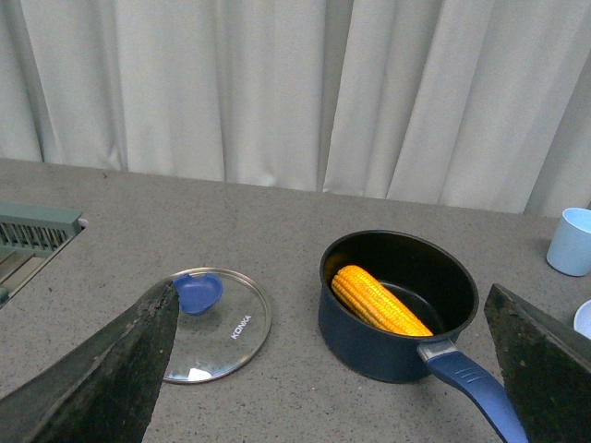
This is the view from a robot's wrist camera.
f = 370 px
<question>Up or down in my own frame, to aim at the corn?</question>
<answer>Aiming the end effector at the corn requires, in the camera image, a move down.</answer>
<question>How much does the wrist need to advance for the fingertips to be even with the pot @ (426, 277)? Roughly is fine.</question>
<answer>The approach-axis offset between the TCP and the pot is 0.30 meters.</answer>
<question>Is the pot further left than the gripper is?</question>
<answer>No</answer>
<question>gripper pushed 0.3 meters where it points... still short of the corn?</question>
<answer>No</answer>
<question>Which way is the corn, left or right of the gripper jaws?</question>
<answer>To center on the corn, the arm must translate right.</answer>
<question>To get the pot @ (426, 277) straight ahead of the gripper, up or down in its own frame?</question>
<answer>To aim directly at the pot @ (426, 277), the end effector must shift, in its own frame, down.</answer>
